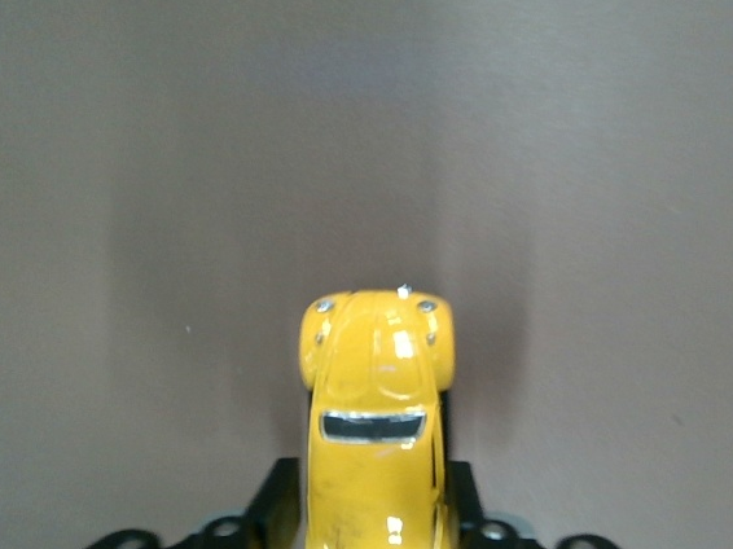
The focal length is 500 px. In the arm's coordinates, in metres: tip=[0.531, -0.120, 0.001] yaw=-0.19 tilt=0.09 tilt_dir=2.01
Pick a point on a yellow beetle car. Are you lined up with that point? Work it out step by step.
Yellow beetle car: pixel (374, 347)
Where the gripper would land: (375, 487)
Error right in the picture ≈ 0.004 m
Error up in the picture ≈ 0.050 m
Picture right, in the arm's axes = (cos(yaw), sin(yaw)) = (cos(-0.19), sin(-0.19)) = (0.982, -0.189)
Picture up, in the arm's axes = (-sin(yaw), cos(yaw)) = (0.189, 0.982)
Move = error right × picture right + error up × picture up = 0.004 × (0.982, -0.189) + 0.050 × (0.189, 0.982) = (0.013, 0.048) m
Goal = tip + move = (0.531, -0.120) + (0.013, 0.048) = (0.544, -0.072) m
Distance to move = √(0.013² + 0.048²) = 0.050 m
Lined up (within 0.02 m)? 0.050 ≥ 0.02, so no
